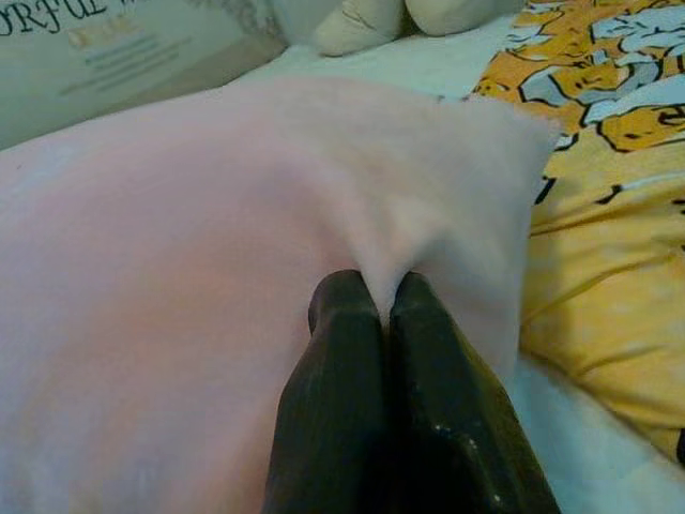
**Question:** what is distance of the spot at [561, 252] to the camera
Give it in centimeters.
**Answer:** 29.2cm

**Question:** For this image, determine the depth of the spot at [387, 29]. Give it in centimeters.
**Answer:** 111.8cm

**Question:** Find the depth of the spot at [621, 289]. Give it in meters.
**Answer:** 0.257m

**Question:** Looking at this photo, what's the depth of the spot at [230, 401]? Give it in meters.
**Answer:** 0.089m

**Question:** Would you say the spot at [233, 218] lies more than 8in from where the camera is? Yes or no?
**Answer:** no

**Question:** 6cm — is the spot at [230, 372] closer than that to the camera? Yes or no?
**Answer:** no

